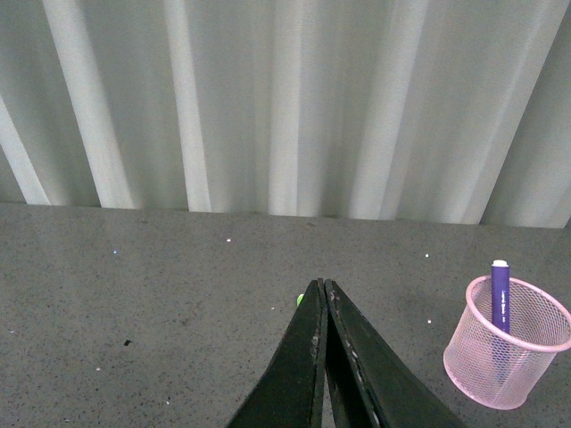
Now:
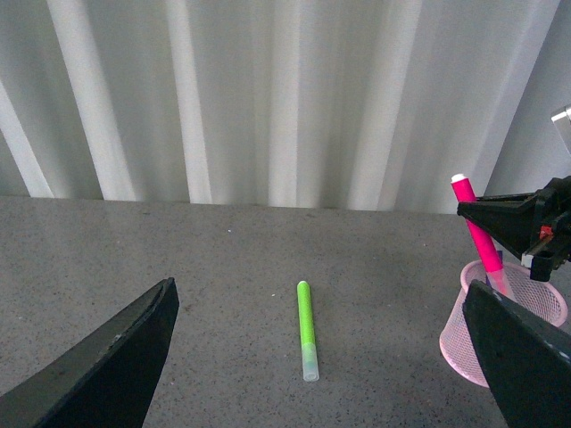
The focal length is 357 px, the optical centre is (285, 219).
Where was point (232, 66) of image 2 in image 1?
[232, 73]
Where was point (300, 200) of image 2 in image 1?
[300, 208]
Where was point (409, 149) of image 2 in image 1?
[412, 157]
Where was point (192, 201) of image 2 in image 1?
[190, 209]
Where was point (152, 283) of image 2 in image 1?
[148, 296]
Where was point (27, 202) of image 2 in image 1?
[23, 210]
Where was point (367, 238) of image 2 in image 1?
[368, 248]
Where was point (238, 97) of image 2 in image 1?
[238, 104]
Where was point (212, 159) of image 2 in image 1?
[211, 166]
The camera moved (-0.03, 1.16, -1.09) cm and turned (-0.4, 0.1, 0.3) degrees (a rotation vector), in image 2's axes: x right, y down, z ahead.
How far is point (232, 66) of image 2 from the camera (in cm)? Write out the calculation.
Same point in image 1: (232, 73)
Lens distortion: small
With the camera's turn undone = (232, 73) rotated by (0.4, -0.1, -0.3) degrees = (230, 70)
Disparity in y = 70 - 66 = 4 px, too small to triangulate
Depth ≈ 55.1 cm
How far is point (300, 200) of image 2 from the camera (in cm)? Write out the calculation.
Same point in image 1: (300, 208)
Lens distortion: small
With the camera's turn undone = (300, 208) rotated by (0.4, -0.1, -0.3) degrees = (299, 205)
Disparity in y = 205 - 200 = 5 px, too small to triangulate
Depth ≈ 64.9 cm
